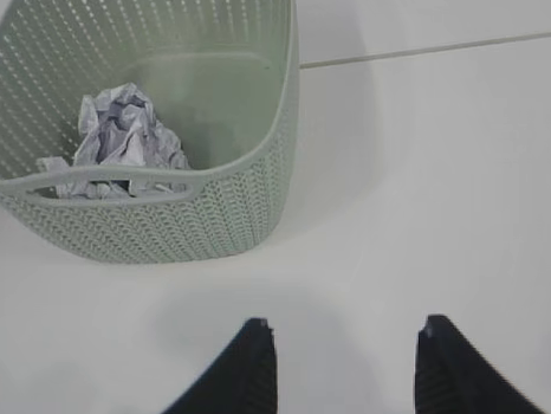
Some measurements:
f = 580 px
> How far are the tips of the gripper jaws from the basket located at (203, 205) in millimetres? Return JSON.
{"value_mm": 158}
